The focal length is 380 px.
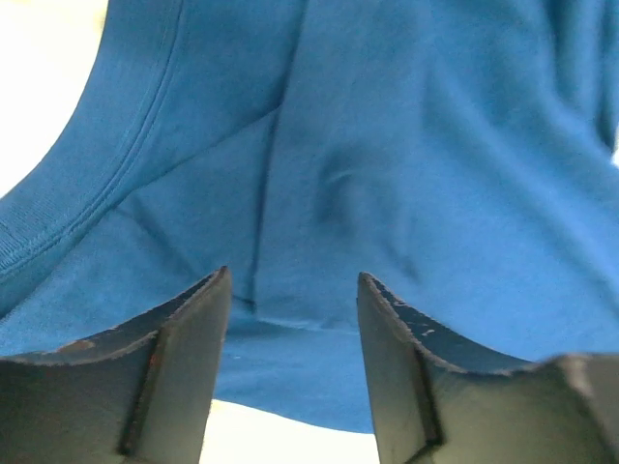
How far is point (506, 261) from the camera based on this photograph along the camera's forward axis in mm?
260

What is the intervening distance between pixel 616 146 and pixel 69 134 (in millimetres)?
290

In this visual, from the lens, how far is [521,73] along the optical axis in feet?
0.597

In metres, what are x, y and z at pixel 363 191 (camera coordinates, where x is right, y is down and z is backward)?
(0.028, -0.022, -0.195)

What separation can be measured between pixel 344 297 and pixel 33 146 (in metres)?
0.165

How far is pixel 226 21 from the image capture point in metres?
0.139

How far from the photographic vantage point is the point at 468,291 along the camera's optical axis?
261mm

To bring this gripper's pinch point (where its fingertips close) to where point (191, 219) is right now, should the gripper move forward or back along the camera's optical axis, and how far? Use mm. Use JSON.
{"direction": "forward", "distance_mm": 21}

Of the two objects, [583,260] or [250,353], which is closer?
[250,353]

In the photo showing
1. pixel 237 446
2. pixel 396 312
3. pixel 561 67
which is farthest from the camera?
pixel 237 446

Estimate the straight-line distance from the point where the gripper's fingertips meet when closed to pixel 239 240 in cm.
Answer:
4.6

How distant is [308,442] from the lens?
0.279m

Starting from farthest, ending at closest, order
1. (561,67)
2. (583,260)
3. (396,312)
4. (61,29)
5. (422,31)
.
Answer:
1. (583,260)
2. (561,67)
3. (422,31)
4. (61,29)
5. (396,312)

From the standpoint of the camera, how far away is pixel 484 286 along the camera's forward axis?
0.264 metres

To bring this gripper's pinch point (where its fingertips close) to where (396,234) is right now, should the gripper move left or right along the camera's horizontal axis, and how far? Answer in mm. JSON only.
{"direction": "right", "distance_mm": 56}

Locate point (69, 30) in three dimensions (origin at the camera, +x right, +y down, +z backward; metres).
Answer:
(-0.080, -0.069, -0.126)

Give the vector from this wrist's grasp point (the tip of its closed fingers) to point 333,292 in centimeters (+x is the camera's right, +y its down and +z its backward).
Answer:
(2.0, 1.6, -7.0)

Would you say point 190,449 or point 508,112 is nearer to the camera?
point 190,449

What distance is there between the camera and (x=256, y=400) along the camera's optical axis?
0.789ft

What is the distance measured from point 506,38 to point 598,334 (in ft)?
1.064

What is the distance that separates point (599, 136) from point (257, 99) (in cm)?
20.2

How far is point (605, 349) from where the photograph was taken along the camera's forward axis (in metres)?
0.379

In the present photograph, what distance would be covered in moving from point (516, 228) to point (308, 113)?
16.8cm

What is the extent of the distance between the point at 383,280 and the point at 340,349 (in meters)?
0.055

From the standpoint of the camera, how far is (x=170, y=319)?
0.305 ft

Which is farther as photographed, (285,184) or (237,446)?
(237,446)

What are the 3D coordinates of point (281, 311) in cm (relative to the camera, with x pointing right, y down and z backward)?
(-1.5, 4.3, -21.3)
